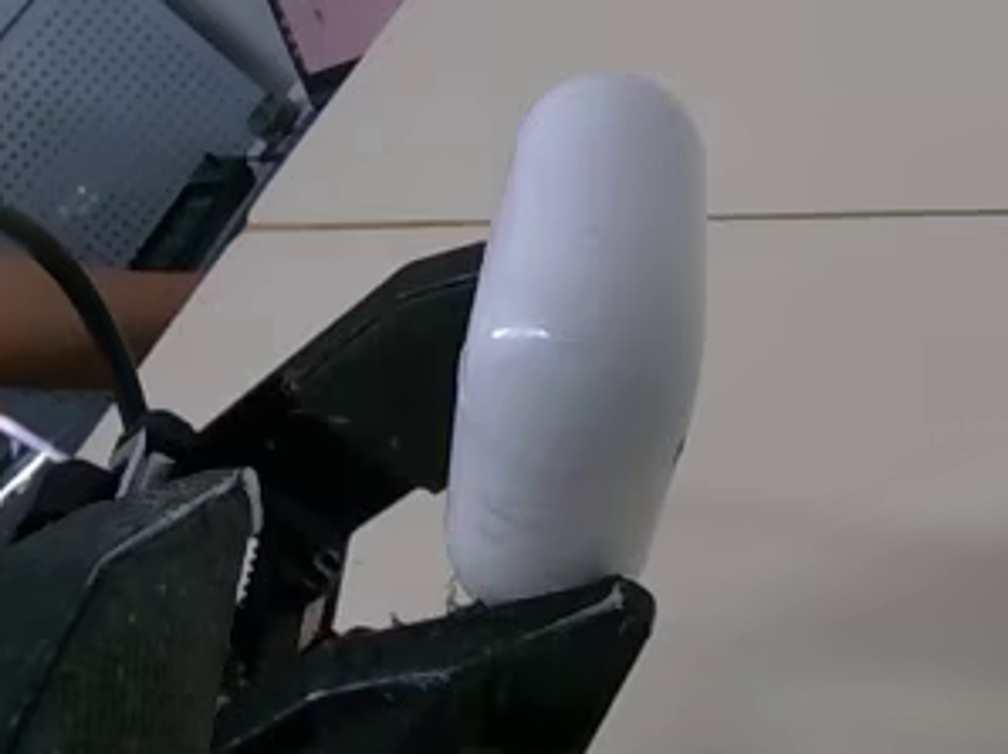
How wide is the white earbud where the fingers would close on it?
2.1 cm

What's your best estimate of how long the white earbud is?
5.2 cm

